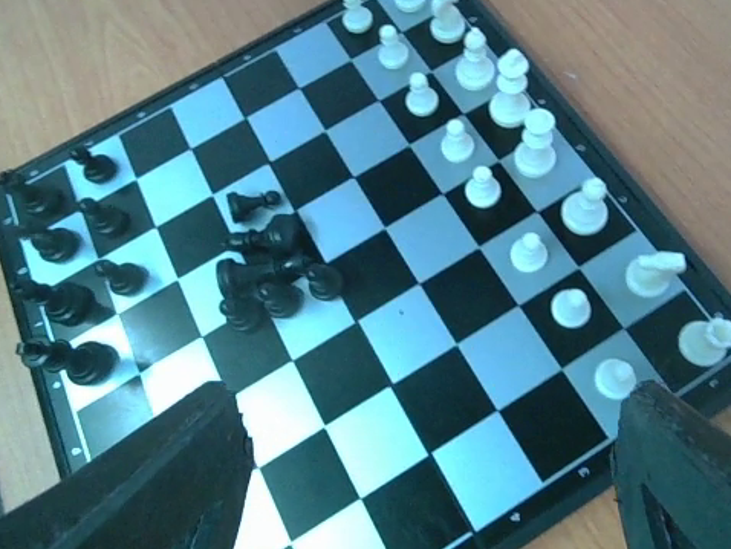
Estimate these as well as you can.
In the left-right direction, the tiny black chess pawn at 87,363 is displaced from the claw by 14.9 centimetres left.
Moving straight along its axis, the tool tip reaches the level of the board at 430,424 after 10.9 centimetres.
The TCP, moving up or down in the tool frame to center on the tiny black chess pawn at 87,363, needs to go 10.4 centimetres down.
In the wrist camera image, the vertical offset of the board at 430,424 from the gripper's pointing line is 11.5 centimetres down.
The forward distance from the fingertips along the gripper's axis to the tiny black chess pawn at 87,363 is 12.9 centimetres.
